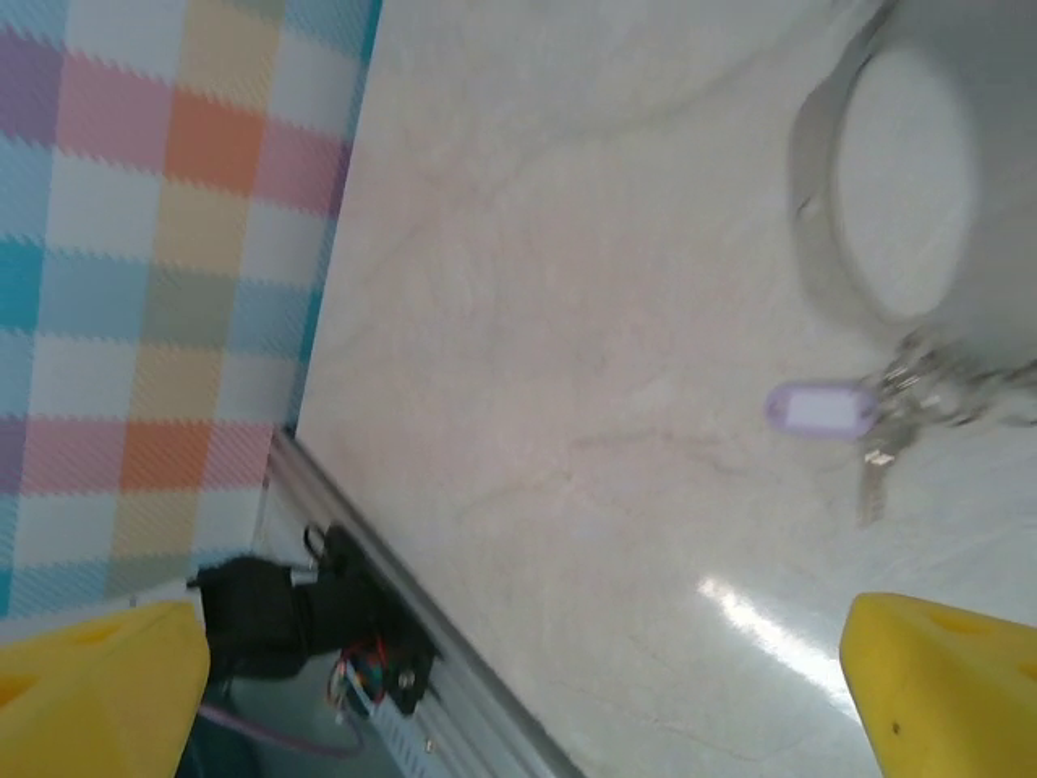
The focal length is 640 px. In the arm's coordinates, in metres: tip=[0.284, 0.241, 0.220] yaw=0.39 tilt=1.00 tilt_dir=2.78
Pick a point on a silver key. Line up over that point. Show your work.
Silver key: pixel (895, 433)
Going straight down, the gripper lands at: (957, 541)
Error right in the picture ≈ -0.017 m
Error up in the picture ≈ 0.040 m
Picture right, in the arm's axes = (cos(yaw), sin(yaw)) = (cos(0.39), sin(0.39)) = (0.925, 0.380)
Picture up, in the arm's axes = (-sin(yaw), cos(yaw)) = (-0.380, 0.925)
Move = error right × picture right + error up × picture up = -0.017 × (0.925, 0.380) + 0.040 × (-0.380, 0.925) = (-0.031, 0.031) m
Target = tip + move = (0.284, 0.241) + (-0.031, 0.031) = (0.253, 0.272) m
Length of the move = √((-0.031)² + 0.031²) = 0.044 m
Lined up before the move (within 0.02 m)? 0.044 ≥ 0.02, so no
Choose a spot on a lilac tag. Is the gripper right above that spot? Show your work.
Lilac tag: pixel (812, 409)
Going straight down, the gripper lands at: (957, 541)
Error right in the picture ≈ -0.048 m
Error up in the picture ≈ 0.053 m
Picture right, in the arm's axes = (cos(yaw), sin(yaw)) = (cos(0.39), sin(0.39)) = (0.925, 0.380)
Picture up, in the arm's axes = (-sin(yaw), cos(yaw)) = (-0.380, 0.925)
Move = error right × picture right + error up × picture up = -0.048 × (0.925, 0.380) + 0.053 × (-0.380, 0.925) = (-0.065, 0.031) m
Target = tip + move = (0.284, 0.241) + (-0.065, 0.031) = (0.219, 0.272) m
Length of the move = √((-0.065)² + 0.031²) = 0.072 m
Lined up (within 0.02 m)? 0.072 ≥ 0.02, so no
